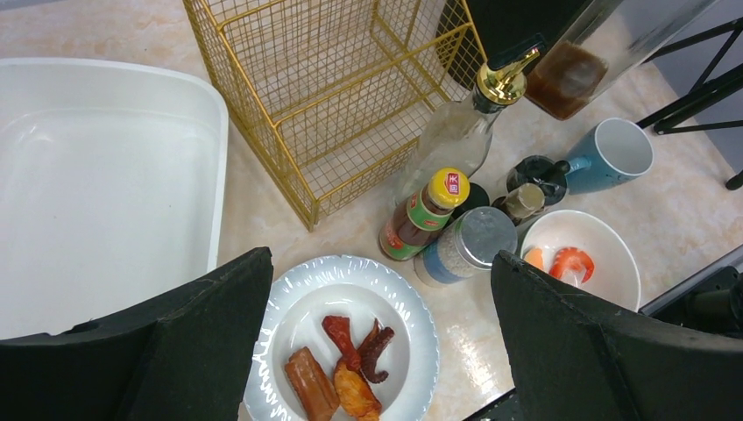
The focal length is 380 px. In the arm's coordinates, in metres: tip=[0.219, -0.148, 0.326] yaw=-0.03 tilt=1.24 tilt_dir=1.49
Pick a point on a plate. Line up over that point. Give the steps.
Plate: at (344, 285)
Where the gripper would land: (334, 321)
Offset right in the picture ≈ 0.010 m
Offset up in the picture ≈ 0.039 m
Picture right, in the arm's axes = (cos(yaw), sin(yaw)) = (cos(-0.03), sin(-0.03)) = (1.000, -0.030)
Picture up, in the arm's axes = (-sin(yaw), cos(yaw)) = (0.030, 1.000)
Move = offset right · picture right + offset up · picture up = 0.010 · (1.000, -0.030) + 0.039 · (0.030, 1.000) = (0.011, 0.039) m
Target = tip + move = (0.219, -0.148) + (0.011, 0.039) = (0.230, -0.109) m
Distance to move = √(0.011² + 0.039²) = 0.041 m
Lined up to begin with (within 0.02 m)? 0.041 ≥ 0.02, so no
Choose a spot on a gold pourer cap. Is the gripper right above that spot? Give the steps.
Gold pourer cap: at (501, 79)
Where the gripper would land: (334, 321)
Offset right in the picture ≈ 0.092 m
Offset up in the picture ≈ 0.140 m
Picture right, in the arm's axes = (cos(yaw), sin(yaw)) = (cos(-0.03), sin(-0.03)) = (1.000, -0.030)
Picture up, in the arm's axes = (-sin(yaw), cos(yaw)) = (0.030, 1.000)
Move = offset right · picture right + offset up · picture up = 0.092 · (1.000, -0.030) + 0.140 · (0.030, 1.000) = (0.096, 0.137) m
Target = tip + move = (0.219, -0.148) + (0.096, 0.137) = (0.315, -0.011) m
Distance to move = √(0.096² + 0.137²) = 0.167 m
Lined up (within 0.02 m)? 0.167 ≥ 0.02, so no
